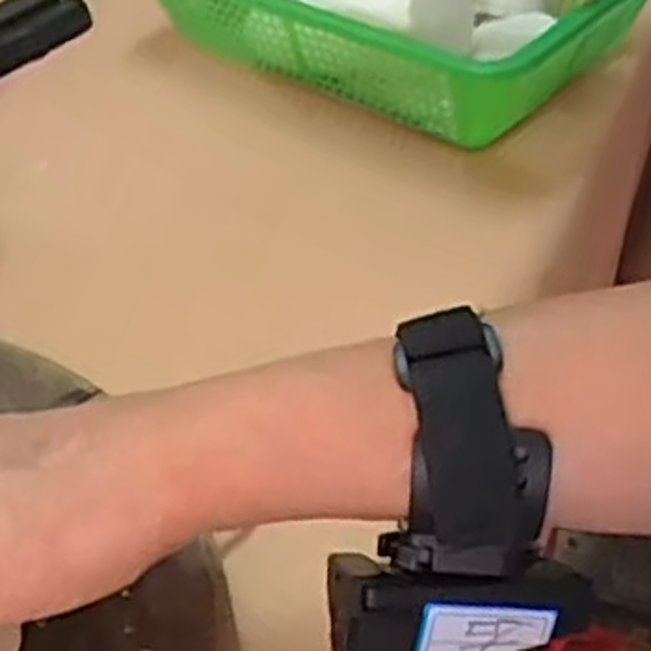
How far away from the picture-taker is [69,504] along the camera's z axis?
0.273m

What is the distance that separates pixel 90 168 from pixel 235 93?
94 mm

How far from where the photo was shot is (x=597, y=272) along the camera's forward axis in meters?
0.598

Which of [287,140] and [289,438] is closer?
[289,438]

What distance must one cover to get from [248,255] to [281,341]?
0.056 m

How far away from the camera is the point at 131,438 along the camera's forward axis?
0.280 metres

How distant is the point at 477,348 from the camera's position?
28.2 centimetres

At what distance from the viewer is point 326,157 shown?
579mm

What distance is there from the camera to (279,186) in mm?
591

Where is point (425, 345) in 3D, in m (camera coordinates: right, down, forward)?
(0.027, 0.005, 0.288)

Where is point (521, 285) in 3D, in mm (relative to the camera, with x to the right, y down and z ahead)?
(108, -22, 592)

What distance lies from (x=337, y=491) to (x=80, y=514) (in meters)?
0.066

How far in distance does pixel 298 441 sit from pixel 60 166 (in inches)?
15.17

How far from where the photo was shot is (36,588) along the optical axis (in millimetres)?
268

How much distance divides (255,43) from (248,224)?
0.429 ft

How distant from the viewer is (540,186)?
57.9 centimetres

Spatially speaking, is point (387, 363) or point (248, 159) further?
point (248, 159)

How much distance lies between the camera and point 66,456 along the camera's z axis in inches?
11.09

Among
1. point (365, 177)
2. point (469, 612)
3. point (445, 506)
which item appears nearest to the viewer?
point (445, 506)

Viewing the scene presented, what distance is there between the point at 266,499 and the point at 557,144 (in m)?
0.373

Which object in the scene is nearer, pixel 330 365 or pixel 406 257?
pixel 330 365

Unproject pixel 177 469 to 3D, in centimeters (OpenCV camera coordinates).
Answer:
(-3.7, 3.6, 27.4)

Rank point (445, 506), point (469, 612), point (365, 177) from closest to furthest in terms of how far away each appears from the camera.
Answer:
point (445, 506)
point (469, 612)
point (365, 177)
